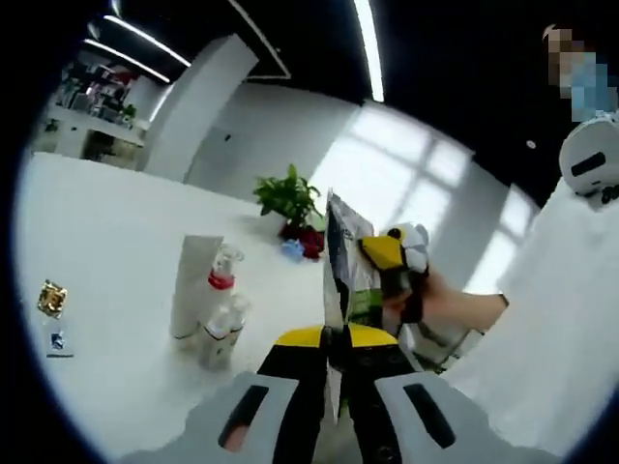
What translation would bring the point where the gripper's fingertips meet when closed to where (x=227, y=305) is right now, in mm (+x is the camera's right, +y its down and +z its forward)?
(-118, 29, 87)

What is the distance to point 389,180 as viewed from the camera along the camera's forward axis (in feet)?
7.702

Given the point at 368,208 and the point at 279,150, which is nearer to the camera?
the point at 368,208

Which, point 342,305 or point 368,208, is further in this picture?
point 368,208

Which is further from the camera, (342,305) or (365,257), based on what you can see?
(365,257)

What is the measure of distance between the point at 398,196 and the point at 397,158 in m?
0.512

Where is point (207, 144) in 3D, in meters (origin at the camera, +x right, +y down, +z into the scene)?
(-2.067, -1.585, 2.742)

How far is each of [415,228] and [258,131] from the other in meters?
3.059

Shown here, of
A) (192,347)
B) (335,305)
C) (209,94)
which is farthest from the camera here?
(209,94)

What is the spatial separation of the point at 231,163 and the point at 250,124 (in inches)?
27.29

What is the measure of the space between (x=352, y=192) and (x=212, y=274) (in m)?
2.305

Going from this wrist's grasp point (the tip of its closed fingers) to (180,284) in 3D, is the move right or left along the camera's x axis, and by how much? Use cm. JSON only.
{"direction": "left", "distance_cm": 16.4}

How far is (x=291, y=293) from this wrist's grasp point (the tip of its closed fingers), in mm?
508

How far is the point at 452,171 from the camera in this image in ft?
7.220

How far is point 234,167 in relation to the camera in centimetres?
268.7

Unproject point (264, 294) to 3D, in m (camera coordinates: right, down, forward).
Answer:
(-0.173, 0.149, 0.511)

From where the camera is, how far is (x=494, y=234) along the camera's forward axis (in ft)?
6.751

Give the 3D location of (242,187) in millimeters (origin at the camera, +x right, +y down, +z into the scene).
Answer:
(-1249, -732, 2674)

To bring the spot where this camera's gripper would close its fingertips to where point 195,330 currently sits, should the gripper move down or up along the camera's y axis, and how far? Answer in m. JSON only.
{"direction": "down", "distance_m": 0.078}

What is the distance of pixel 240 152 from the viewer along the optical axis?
266.7cm

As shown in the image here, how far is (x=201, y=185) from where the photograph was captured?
2.798 metres

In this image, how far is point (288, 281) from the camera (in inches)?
26.38

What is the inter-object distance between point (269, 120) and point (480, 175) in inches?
122.57

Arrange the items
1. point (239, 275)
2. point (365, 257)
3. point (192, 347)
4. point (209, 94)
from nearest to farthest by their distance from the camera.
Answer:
point (365, 257) → point (192, 347) → point (239, 275) → point (209, 94)

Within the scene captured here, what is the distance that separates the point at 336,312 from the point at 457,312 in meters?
0.264

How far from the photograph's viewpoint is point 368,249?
167 millimetres

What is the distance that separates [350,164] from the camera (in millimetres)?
2434
